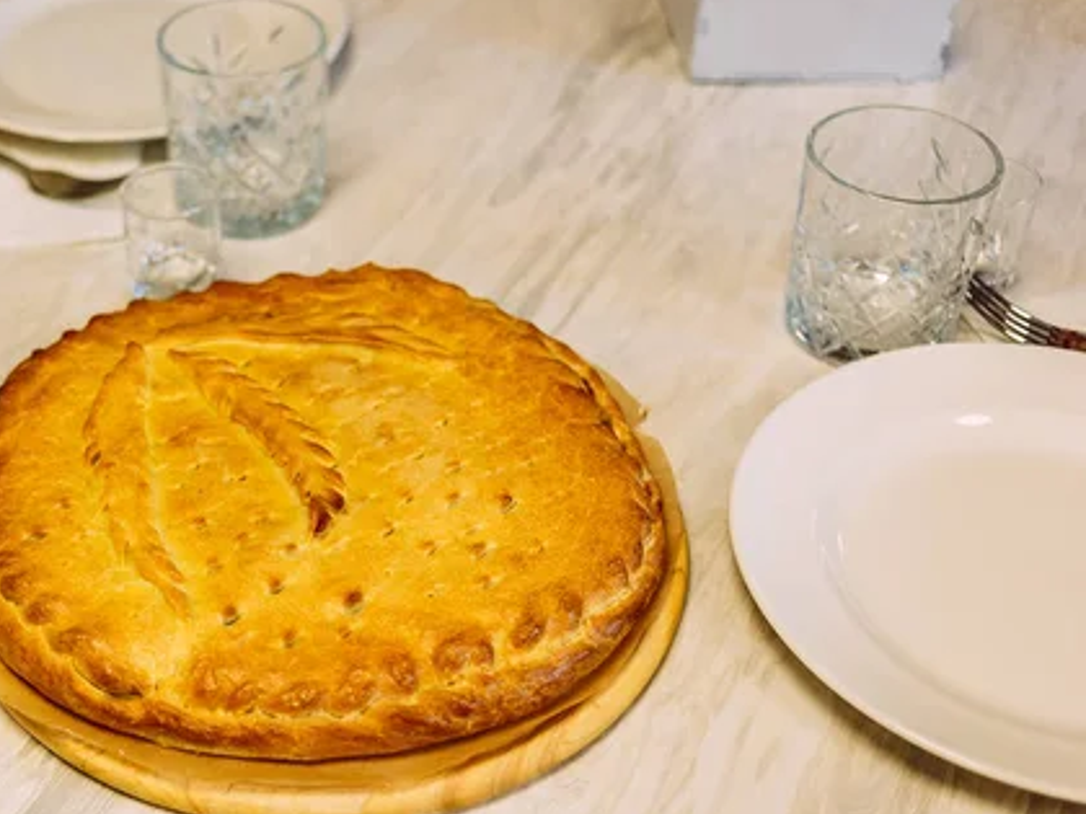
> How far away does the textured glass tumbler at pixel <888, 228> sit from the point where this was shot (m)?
It's about 1.163 metres away.
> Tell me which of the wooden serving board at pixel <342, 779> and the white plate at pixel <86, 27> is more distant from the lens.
The white plate is the more distant one.
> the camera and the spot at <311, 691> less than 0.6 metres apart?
no
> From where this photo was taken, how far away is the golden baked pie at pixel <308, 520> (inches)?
The golden baked pie at pixel <308, 520> sits about 40.2 inches away.
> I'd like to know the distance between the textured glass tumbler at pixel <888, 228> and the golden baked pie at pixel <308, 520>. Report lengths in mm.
Roughly 331 millimetres.
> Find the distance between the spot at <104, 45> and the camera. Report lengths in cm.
Estimated at 142.1 centimetres.
